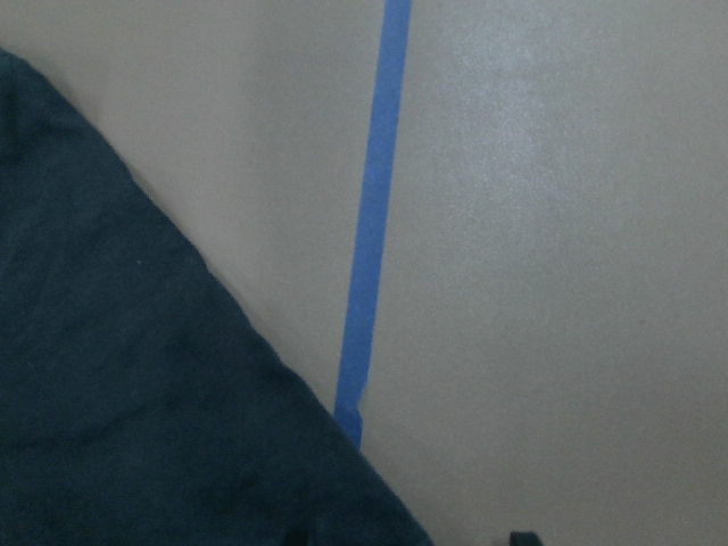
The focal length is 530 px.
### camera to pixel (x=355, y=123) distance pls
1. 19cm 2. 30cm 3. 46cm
1.

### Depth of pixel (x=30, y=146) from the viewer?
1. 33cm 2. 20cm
2.

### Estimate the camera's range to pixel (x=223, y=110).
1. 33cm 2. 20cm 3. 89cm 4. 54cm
2.

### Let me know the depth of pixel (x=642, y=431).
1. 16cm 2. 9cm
1.

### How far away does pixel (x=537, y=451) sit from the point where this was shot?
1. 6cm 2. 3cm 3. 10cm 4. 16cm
4.

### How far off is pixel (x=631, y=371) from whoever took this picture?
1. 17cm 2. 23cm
1.

